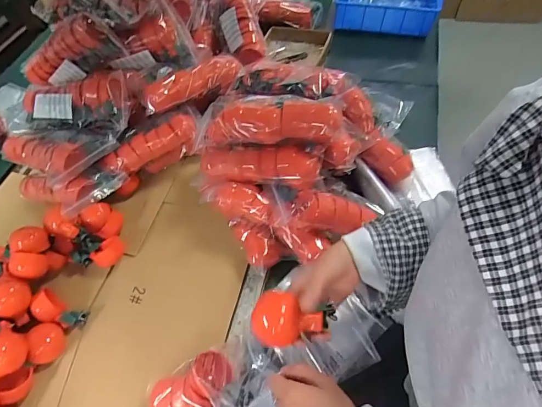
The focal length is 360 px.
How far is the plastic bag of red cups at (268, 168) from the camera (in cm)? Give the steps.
Endpoints: (200, 159), (321, 168)
True span: about 22.1 cm
Span in pixels = sqrt((321 - 200)^2 + (168 - 159)^2) = 121 px
Depth = focal length * true span / span in pixels = 360 * 22.1 / 121 = 65.8 cm
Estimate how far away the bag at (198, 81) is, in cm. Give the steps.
Endpoints: (143, 104), (242, 65)
True span: about 23.5 cm
Span in pixels = sqrt((242 - 143)^2 + (104 - 65)^2) = 106 px
Depth = focal length * true span / span in pixels = 360 * 23.5 / 106 = 79.8 cm
